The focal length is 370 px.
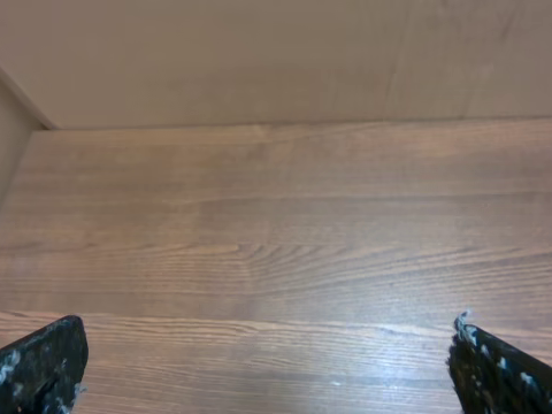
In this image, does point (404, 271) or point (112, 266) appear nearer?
point (404, 271)

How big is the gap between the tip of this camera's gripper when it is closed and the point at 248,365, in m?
0.485

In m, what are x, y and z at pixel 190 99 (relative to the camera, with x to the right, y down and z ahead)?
(-0.160, -0.201, 0.699)

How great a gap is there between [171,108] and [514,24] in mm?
581

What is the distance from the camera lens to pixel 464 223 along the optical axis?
60.6cm

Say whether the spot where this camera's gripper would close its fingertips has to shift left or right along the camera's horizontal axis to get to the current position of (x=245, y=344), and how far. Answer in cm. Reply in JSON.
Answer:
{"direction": "left", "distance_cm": 4.4}

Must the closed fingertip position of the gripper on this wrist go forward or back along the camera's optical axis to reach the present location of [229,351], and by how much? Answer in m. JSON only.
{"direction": "forward", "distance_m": 0.454}

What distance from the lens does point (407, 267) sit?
58.2 cm

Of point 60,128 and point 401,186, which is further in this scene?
point 60,128

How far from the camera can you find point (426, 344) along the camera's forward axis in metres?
0.528

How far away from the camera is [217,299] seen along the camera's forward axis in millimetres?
587

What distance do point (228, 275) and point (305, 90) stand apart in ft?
1.142

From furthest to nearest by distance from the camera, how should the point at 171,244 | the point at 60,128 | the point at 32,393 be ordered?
the point at 60,128 > the point at 171,244 > the point at 32,393

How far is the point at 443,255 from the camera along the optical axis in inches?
23.02

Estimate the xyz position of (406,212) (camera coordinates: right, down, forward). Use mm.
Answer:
(218, 9, 624)

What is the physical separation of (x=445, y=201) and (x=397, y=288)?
17.6 cm

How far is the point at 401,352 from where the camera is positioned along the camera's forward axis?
52.6 centimetres

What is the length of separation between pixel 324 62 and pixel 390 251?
12.72 inches

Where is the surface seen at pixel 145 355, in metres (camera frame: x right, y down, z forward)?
(-0.196, 0.224, 0.557)

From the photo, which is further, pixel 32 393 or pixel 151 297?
pixel 151 297

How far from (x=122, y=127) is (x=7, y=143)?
23.0 cm

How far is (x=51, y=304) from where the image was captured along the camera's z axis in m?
0.610

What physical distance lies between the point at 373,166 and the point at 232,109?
0.284 meters

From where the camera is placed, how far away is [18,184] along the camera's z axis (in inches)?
28.82

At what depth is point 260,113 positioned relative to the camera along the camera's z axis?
71.9 centimetres

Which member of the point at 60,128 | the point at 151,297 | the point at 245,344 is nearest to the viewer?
the point at 245,344

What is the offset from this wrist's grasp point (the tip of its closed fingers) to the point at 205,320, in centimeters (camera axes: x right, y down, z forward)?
(-10.7, 14.0, 47.8)
